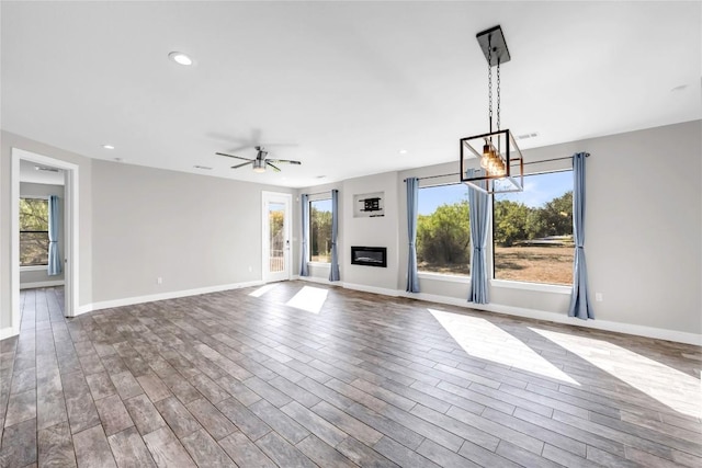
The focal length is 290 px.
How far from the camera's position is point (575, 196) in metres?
4.43

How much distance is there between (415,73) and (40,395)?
4.37 m

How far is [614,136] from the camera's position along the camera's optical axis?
13.8 ft

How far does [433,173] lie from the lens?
19.8 feet

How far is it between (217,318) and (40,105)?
11.3ft

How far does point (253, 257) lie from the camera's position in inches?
307

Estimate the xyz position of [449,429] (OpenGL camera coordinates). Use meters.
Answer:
(0.71, -1.42, -2.10)

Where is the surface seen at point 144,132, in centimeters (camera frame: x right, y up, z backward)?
(-282, 139, -396)

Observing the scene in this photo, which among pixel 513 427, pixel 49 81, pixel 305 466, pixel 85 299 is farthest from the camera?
pixel 85 299

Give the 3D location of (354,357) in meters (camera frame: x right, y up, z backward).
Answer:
(0.04, -1.41, -3.30)

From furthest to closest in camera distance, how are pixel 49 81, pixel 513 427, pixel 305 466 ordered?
pixel 49 81, pixel 513 427, pixel 305 466

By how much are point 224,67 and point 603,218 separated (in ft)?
17.3

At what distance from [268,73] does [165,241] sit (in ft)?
16.8

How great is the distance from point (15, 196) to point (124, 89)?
9.55 ft

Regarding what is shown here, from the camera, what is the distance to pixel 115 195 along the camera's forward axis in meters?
5.56

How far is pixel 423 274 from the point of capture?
6.22m

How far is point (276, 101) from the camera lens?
3.07 meters

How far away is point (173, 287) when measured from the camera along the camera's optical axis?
20.7 feet

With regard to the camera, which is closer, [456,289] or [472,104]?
[472,104]

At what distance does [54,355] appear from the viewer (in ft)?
11.1

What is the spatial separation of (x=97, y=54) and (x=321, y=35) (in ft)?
5.83

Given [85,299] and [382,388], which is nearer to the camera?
[382,388]

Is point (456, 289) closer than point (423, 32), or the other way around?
point (423, 32)
